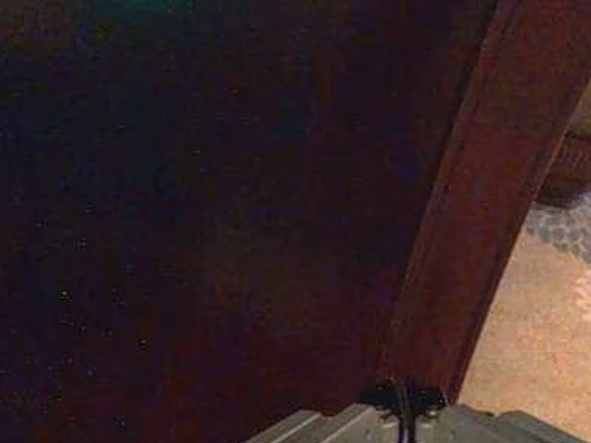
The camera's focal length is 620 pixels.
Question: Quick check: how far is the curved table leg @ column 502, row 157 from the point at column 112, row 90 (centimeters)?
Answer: Best guess: 23.7 centimeters.

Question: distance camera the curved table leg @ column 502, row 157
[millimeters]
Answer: Looks like 368 millimeters.

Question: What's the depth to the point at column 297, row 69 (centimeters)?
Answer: That's 36.3 centimeters.

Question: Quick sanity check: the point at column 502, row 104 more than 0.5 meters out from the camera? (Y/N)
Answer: N

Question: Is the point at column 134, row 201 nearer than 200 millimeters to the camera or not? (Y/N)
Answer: N

